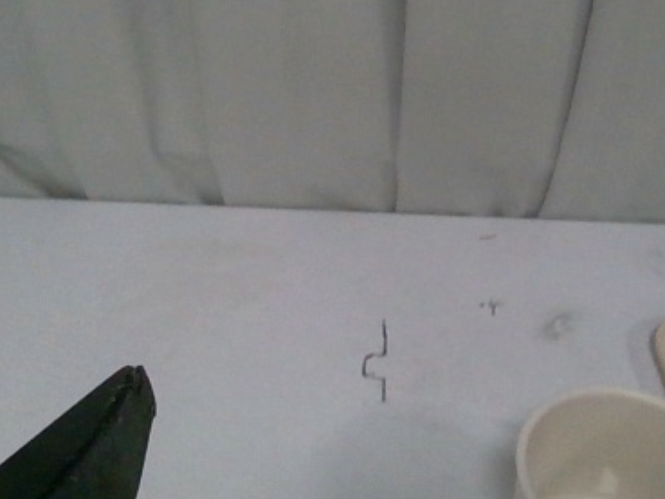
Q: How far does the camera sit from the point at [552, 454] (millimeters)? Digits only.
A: 354
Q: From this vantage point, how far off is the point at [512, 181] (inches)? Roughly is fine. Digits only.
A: 22
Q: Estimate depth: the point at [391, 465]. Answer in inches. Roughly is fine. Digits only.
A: 16
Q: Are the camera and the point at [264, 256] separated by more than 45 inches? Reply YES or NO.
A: NO
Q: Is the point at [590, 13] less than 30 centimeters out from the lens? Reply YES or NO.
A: NO
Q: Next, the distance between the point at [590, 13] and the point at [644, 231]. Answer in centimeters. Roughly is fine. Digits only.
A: 21
